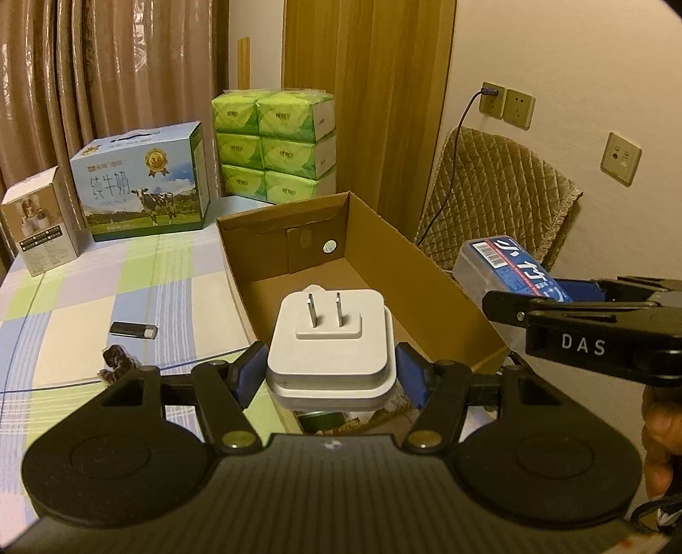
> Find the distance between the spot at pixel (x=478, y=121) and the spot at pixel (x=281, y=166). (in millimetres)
approx. 556 millimetres
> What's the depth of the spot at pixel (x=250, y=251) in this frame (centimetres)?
approx. 46.4 centimetres
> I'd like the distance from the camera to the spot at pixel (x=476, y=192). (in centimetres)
approx. 75.6 centimetres
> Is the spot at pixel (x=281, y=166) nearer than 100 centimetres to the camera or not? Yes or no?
yes
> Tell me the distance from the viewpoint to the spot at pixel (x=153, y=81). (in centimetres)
approx. 102.8 centimetres
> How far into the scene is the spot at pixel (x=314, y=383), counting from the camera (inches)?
approx. 5.1 inches
